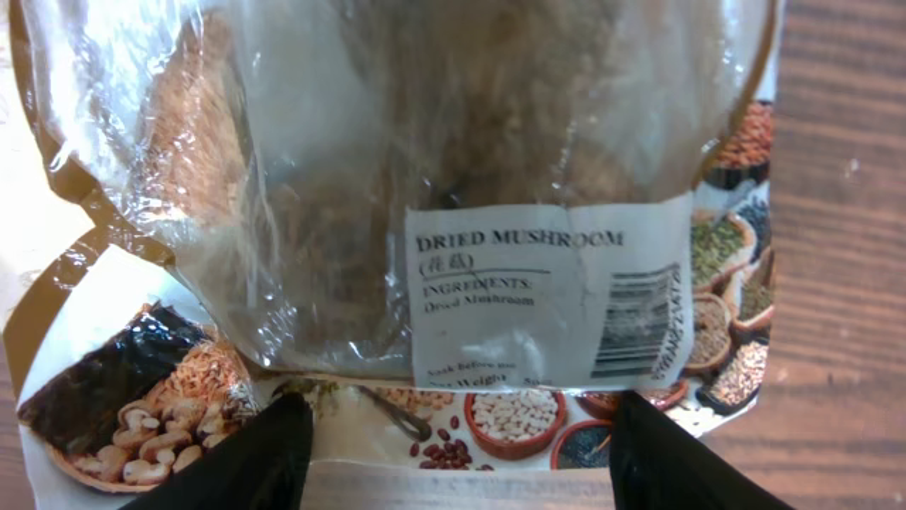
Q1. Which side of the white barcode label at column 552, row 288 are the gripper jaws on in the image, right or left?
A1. left

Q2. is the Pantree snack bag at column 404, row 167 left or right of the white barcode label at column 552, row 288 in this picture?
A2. left

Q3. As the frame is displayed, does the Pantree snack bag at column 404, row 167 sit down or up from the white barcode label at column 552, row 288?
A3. up

